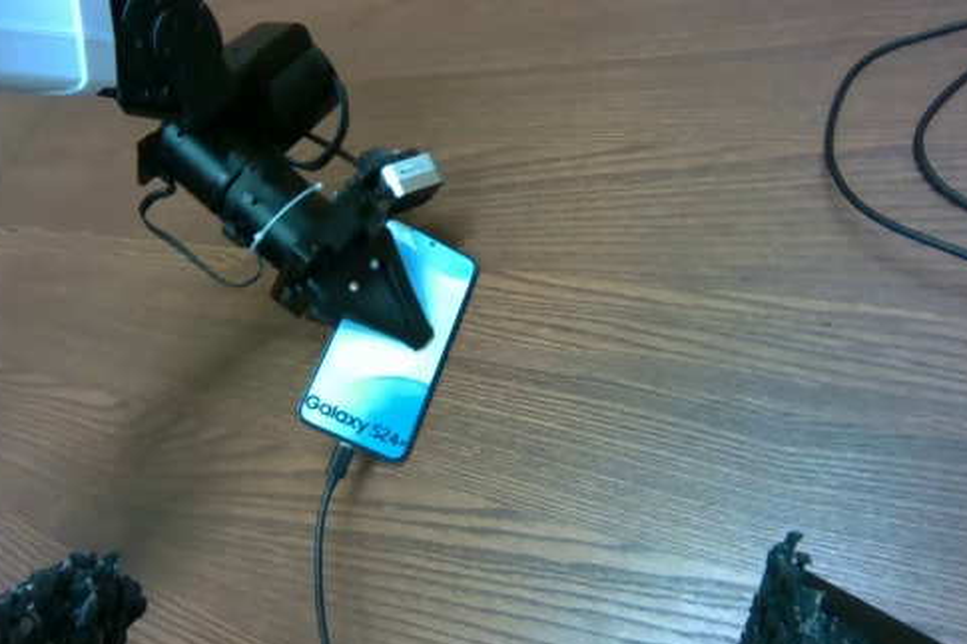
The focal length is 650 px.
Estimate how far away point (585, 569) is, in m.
0.350
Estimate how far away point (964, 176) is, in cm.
37.4
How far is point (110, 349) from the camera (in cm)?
59.3
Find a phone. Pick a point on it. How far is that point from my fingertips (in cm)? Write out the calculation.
Where the fingertips would meet: pixel (441, 593), depth: about 9.5 cm
Phone: pixel (371, 387), depth: about 42.8 cm
Ahead = object depth - fingertip depth = 42.8 - 9.5 = 33.3 cm
Right of the fingertips: about -4.7 cm
Down from the fingertips: about -1.4 cm
Straight-line distance = sqrt(ahead^2 + right^2 + down^2) = sqrt(33.3^2 + (-4.7)^2 + (-1.4)^2) = 33.7 cm
